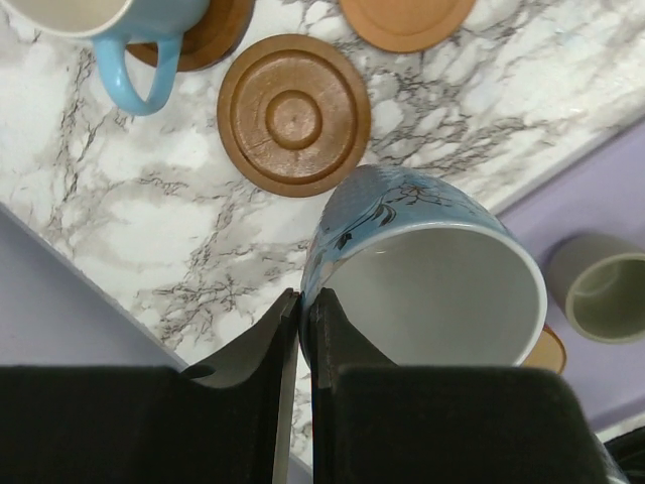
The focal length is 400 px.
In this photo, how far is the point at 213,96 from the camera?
0.286 m

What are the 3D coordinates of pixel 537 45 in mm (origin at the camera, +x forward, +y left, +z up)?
(249, -135, 128)

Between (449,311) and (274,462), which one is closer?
(274,462)

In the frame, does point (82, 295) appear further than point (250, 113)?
Yes

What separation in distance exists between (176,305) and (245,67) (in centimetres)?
21.6

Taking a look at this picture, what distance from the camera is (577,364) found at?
332 mm

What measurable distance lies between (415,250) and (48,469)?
0.623 ft

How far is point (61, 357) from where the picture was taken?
0.339 meters

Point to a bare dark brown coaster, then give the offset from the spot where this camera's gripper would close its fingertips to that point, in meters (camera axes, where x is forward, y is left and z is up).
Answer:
(294,113), offset (0.129, 0.015, 0.112)

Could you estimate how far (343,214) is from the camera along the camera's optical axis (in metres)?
0.146

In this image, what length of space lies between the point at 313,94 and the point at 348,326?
0.208 m

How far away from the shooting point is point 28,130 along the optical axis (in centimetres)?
31.3

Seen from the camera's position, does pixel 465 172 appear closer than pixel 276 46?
No

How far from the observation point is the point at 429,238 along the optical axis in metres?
0.199

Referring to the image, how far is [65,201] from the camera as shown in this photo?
334 mm

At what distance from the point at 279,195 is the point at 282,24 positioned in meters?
0.115

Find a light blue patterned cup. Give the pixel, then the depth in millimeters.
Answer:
(433,273), 192 millimeters

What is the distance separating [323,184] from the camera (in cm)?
29.2

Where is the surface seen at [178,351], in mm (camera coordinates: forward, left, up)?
(384, 144, -101)
